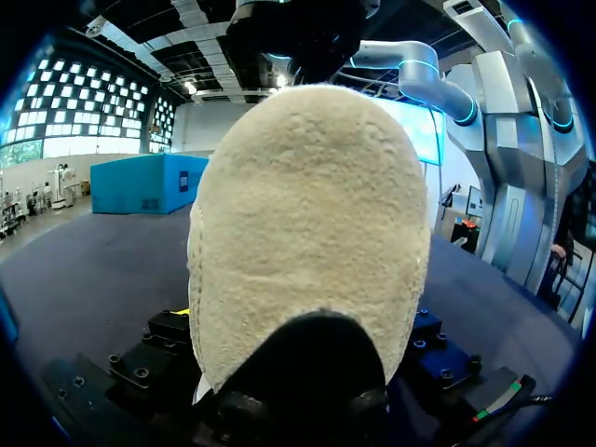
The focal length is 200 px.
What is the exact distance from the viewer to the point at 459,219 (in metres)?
2.011

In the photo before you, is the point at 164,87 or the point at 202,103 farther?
the point at 202,103

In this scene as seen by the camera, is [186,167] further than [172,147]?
No

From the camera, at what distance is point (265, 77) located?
4.500 metres

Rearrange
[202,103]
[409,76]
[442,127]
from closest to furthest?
[409,76], [442,127], [202,103]

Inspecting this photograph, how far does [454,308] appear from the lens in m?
0.137

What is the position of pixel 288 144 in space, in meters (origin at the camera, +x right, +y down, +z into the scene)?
(-0.002, -0.021, 0.047)

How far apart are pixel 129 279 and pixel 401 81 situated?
681 mm

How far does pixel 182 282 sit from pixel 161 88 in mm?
6864

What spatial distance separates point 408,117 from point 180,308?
2.347m

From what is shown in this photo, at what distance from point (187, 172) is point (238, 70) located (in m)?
5.619

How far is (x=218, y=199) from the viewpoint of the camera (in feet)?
0.161

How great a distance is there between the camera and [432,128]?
1551 millimetres

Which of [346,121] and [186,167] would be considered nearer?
[346,121]

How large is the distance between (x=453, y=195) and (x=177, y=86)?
7.368 m

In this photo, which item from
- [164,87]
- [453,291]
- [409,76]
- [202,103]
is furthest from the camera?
[202,103]

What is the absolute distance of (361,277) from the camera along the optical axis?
0.046m

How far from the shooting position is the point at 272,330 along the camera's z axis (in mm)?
43

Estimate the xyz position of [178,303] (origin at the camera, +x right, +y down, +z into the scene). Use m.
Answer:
(-0.096, 0.061, 0.131)

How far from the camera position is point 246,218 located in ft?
0.155

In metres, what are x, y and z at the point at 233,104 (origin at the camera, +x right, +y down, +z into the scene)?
(-2.145, -4.210, 5.522)

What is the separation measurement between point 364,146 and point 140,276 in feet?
0.717

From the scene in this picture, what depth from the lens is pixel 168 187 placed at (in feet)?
1.222
